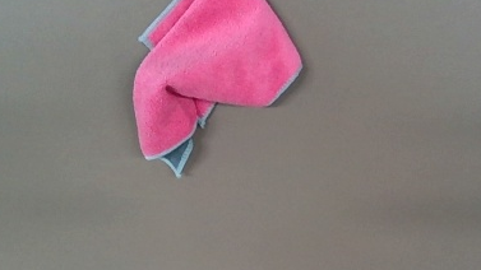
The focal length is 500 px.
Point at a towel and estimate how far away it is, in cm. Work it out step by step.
Position in the image: (221, 49)
Opposite edges: (139, 143), (267, 3)
Apparent size = √((267 − 139)² + (143 − 3)²) = 190 px
True size ≈ 19.4 cm
Distance = focal length × true size / apparent size = 500 × 19.4 / 190 = 51.1 cm
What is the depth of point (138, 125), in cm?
51.6
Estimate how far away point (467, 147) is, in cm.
55.6
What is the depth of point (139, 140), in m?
0.528
